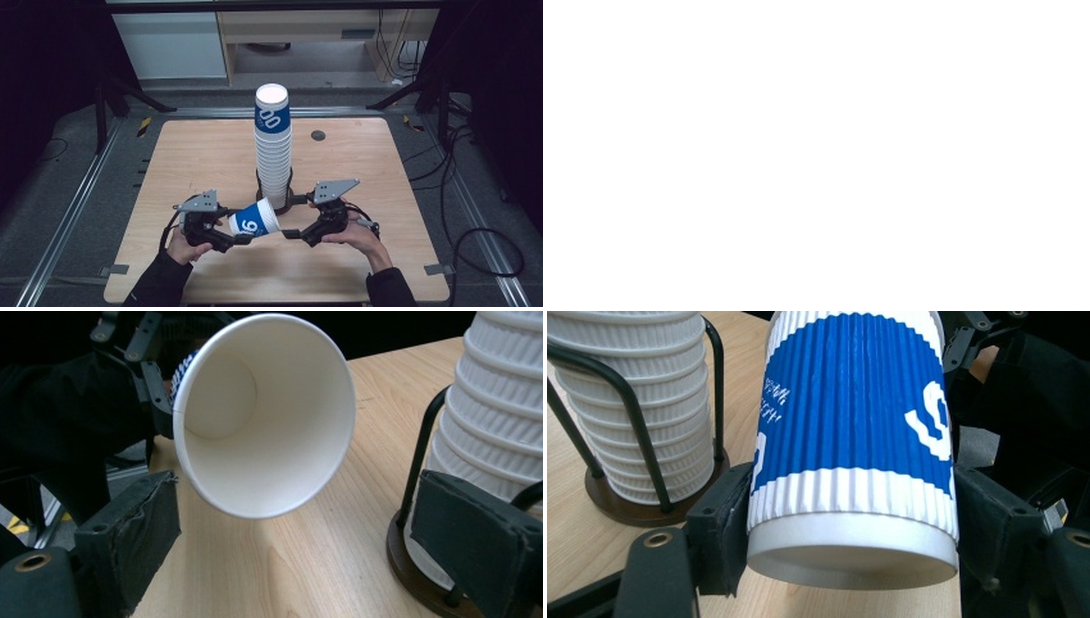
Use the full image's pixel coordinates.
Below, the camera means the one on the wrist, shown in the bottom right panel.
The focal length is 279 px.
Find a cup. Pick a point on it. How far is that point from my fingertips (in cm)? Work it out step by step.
Where the fingertips would meet: pixel (842, 483), depth: about 11.4 cm
Cup: pixel (853, 439), depth: about 6.3 cm
Forward = object depth - fingertip depth = 6.3 - 11.4 = -5.1 cm
Right of the fingertips: about -0.2 cm
Down from the fingertips: about -1.3 cm
Distance = sqrt(forward^2 + right^2 + down^2) = sqrt((-5.1)^2 + (-0.2)^2 + (-1.3)^2) = 5.3 cm
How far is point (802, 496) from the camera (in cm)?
6.1
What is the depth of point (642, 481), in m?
0.192
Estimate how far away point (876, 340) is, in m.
0.072
